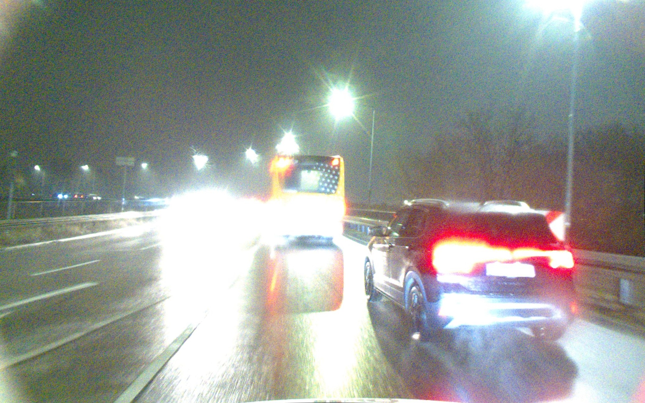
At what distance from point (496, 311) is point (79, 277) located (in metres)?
9.00

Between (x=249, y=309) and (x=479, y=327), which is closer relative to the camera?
(x=479, y=327)

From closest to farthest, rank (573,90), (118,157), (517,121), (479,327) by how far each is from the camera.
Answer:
(479,327) < (573,90) < (118,157) < (517,121)

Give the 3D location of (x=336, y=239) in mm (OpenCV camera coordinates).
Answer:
(295, 1338, 18626)

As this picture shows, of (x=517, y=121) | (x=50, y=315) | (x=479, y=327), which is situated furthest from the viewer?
(x=517, y=121)

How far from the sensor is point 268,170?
18.4m

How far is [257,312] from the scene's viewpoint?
25.4 feet

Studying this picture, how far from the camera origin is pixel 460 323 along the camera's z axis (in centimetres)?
505

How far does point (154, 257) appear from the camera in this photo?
48.6ft

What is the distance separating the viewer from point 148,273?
1200cm

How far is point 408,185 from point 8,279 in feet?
108

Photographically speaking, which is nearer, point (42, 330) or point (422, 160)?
point (42, 330)

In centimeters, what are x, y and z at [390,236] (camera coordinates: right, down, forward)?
(87, 51, 747)

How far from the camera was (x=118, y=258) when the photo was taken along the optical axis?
1487 centimetres

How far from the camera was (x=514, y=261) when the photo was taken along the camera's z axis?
5175 millimetres

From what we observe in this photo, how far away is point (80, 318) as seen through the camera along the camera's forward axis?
7.13 m

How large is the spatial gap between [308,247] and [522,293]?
1379 cm

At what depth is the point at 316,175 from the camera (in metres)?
18.5

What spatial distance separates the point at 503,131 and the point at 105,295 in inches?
1356

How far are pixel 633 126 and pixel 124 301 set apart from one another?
4485cm

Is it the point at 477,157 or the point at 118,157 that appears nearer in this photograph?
the point at 118,157

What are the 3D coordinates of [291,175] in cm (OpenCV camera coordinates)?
(-124, -73, 1845)

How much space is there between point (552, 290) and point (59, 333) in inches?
213
